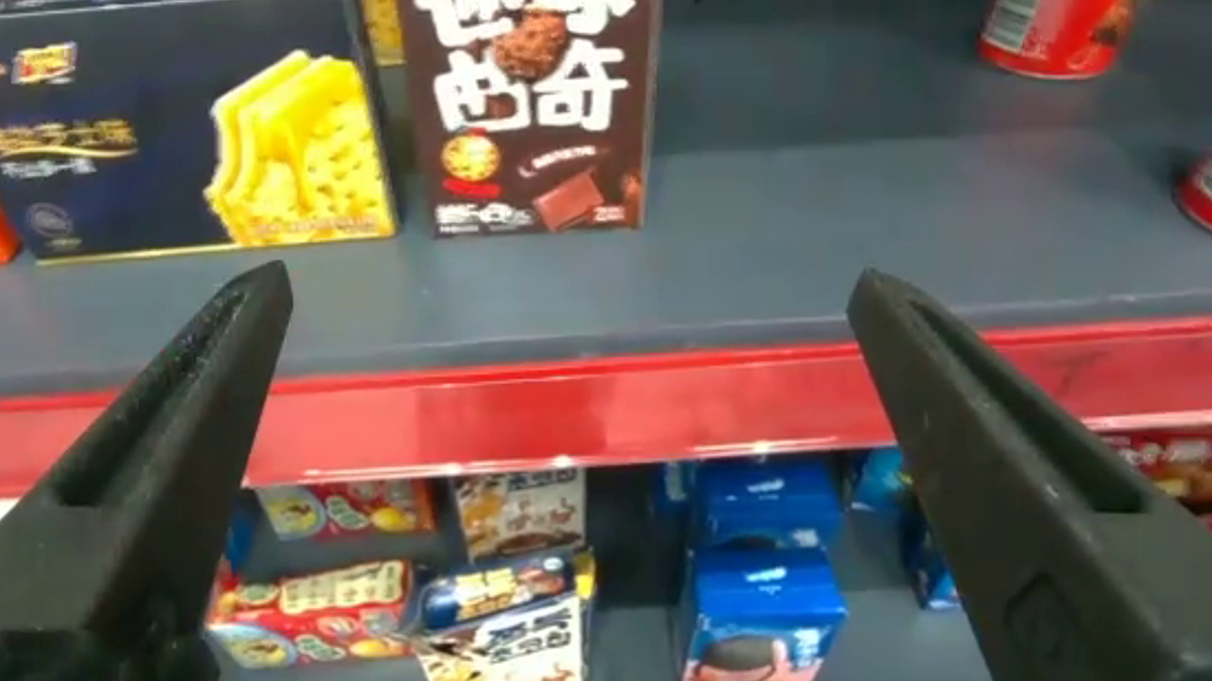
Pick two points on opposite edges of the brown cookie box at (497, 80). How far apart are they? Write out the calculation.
Real size ≈ 8.8 cm
Opposite edges: (408, 80), (653, 80)
Size in the image = 653 - 408 = 245 px
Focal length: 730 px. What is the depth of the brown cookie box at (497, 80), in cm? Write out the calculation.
Depth = focal length * real size / size in the image = 730 * 8.8 / 245 = 26.2 cm
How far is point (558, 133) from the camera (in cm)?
27.7
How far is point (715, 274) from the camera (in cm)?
28.6
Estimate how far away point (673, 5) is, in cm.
46.2
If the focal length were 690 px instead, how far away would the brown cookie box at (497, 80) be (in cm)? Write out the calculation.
Depth = focal length * real size / size in the image = 690 * 8.8 / 245 = 24.8 cm
